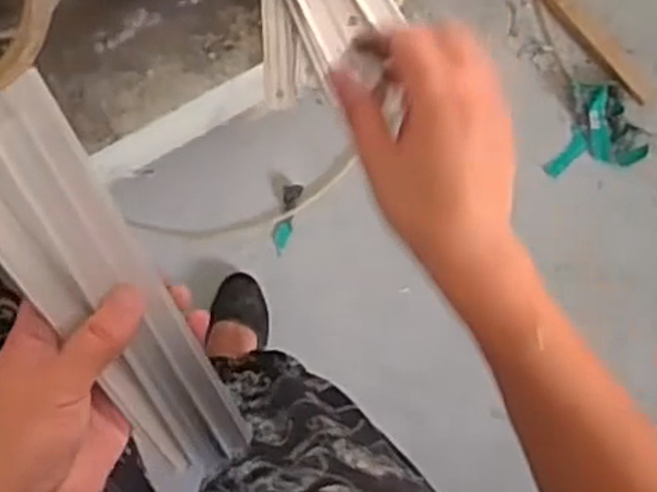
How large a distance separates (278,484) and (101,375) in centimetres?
26.7

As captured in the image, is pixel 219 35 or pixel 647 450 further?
pixel 219 35

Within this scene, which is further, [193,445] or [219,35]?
[219,35]

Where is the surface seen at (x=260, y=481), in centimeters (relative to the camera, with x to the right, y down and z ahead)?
(-5.2, 18.0, 67.6)

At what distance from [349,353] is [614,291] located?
488mm

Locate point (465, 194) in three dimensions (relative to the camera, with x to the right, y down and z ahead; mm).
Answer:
(65, -25, 424)

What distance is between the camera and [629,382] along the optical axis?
5.307ft

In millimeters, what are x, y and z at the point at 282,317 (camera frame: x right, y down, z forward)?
(-78, 120, 1486)

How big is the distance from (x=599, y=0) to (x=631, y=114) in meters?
0.208

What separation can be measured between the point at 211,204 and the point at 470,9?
576mm

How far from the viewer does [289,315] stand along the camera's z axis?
148.7 centimetres

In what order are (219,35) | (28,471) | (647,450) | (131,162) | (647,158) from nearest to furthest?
(28,471) → (647,450) → (219,35) → (131,162) → (647,158)

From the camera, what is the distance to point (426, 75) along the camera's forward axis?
1.397 feet

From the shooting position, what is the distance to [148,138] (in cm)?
133.2

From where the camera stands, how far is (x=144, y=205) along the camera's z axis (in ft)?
4.530

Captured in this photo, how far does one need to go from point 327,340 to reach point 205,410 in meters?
1.038

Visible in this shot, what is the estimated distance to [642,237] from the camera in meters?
1.559

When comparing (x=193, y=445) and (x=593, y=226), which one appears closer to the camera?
(x=193, y=445)

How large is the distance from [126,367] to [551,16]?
1279 millimetres

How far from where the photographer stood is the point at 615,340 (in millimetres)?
1595

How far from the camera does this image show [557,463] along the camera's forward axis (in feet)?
1.507

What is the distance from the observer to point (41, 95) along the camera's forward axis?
406mm

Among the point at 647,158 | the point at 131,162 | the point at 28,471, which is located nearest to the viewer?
the point at 28,471
